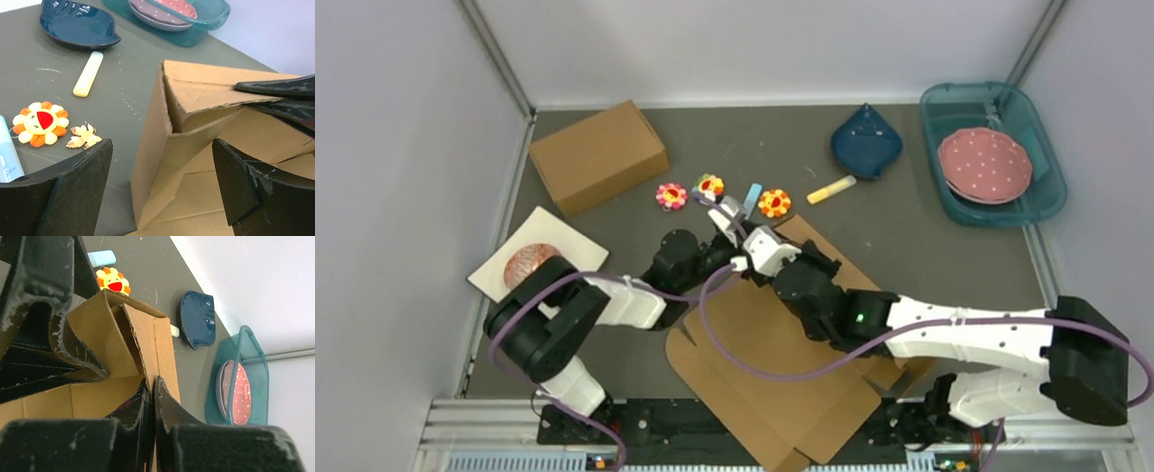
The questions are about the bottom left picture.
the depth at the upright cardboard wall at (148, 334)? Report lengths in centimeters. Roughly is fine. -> The upright cardboard wall at (148, 334) appears at a camera distance of 14 centimeters.
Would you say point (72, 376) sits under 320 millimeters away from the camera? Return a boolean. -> True
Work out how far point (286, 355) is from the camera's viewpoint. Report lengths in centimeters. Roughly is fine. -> Looking through the camera, point (286, 355) is about 69 centimeters away.
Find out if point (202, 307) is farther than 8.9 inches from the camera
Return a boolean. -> True
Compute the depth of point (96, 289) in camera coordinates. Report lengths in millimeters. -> From where the picture was taken, point (96, 289) is about 176 millimeters away.
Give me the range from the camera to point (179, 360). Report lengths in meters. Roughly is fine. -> The depth of point (179, 360) is 0.46 meters.
